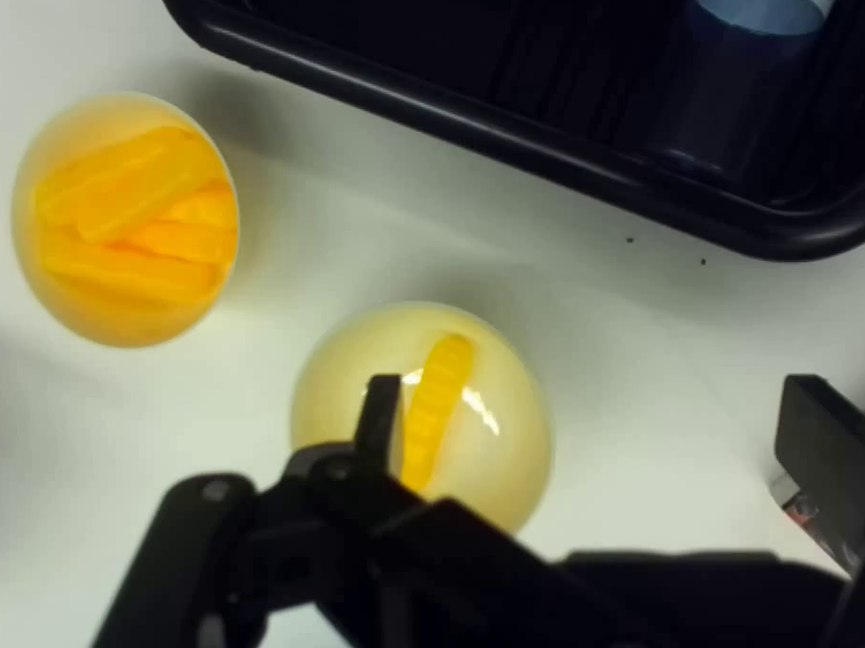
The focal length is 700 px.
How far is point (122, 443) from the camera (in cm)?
27.7
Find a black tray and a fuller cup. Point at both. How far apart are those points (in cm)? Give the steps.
Black tray: at (450, 120), depth: about 20.3 cm
Fuller cup: at (89, 136), depth: about 23.4 cm
Offset across the image: about 12.1 cm
Depth offset = 23.4 - 20.3 = 3.1 cm
Straight-line distance = sqrt(offset across the image^2 + depth offset^2) = sqrt(12.1^2 + 3.1^2) = 12.5 cm
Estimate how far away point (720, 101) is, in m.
0.193
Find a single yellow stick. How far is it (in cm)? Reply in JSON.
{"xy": [441, 382], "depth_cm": 21.8}
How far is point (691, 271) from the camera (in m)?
0.229
